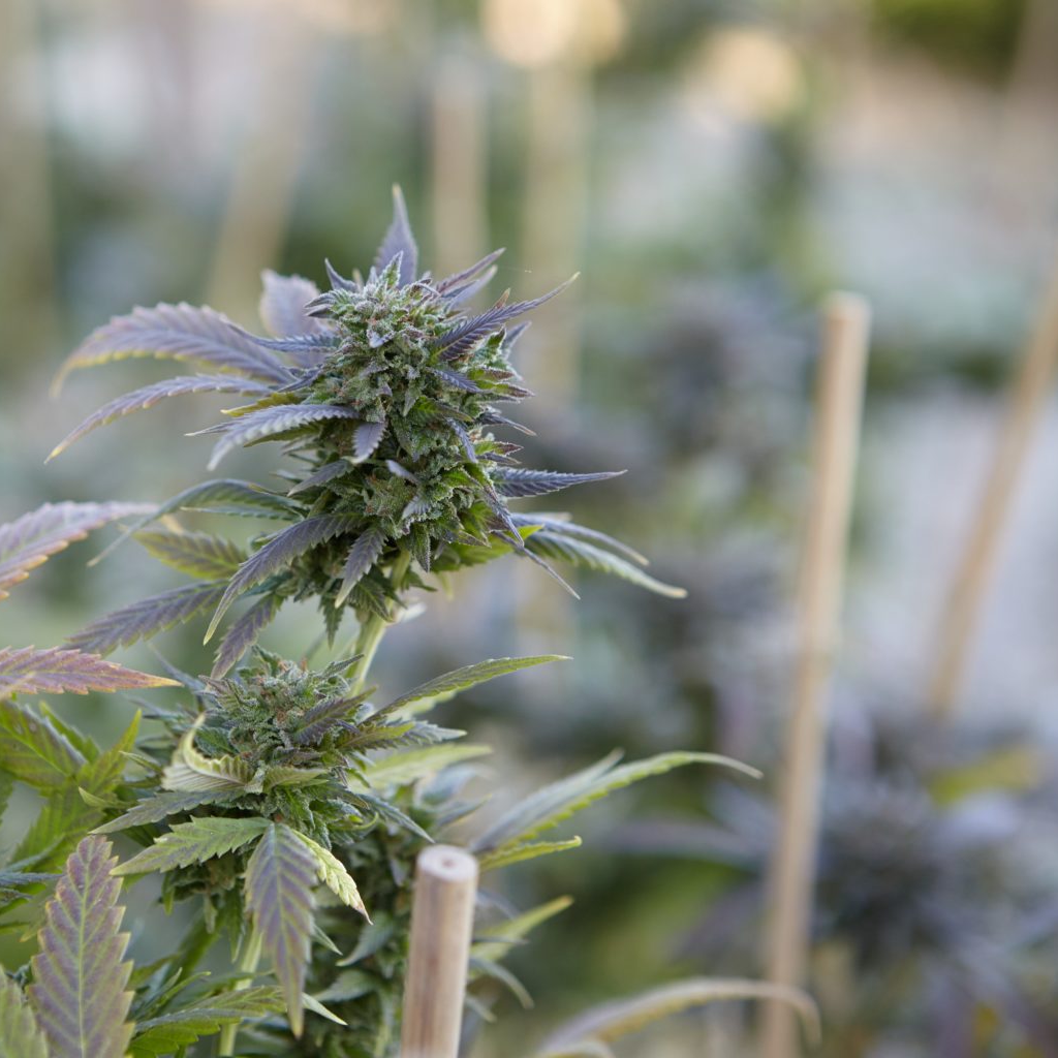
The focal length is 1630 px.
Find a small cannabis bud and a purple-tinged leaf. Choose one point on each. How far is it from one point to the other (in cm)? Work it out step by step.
Small cannabis bud: at (352, 446), depth: about 41.1 cm
Purple-tinged leaf: at (21, 676), depth: about 40.6 cm
Offset across the image: about 10.1 cm
Depth offset = 41.1 - 40.6 = 0.5 cm
Straight-line distance = sqrt(offset across the image^2 + depth offset^2) = sqrt(10.1^2 + 0.5^2) = 10.1 cm
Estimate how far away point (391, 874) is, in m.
0.458
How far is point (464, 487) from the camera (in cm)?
40.8
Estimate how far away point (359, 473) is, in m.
0.417
